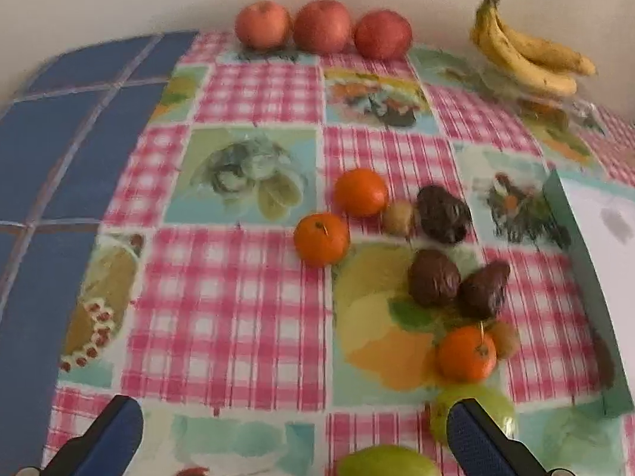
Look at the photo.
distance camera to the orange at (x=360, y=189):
244 mm
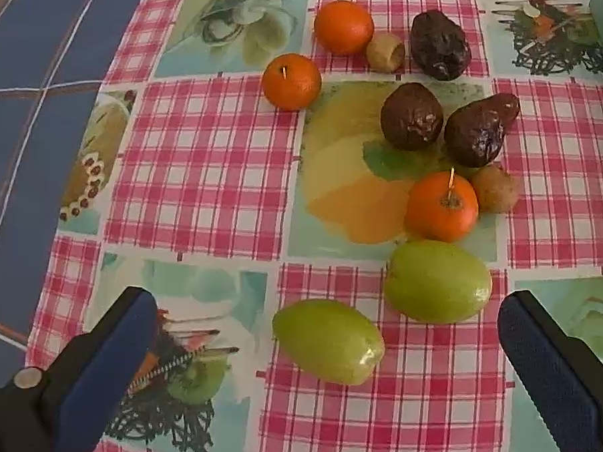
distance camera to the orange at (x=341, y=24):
248 mm
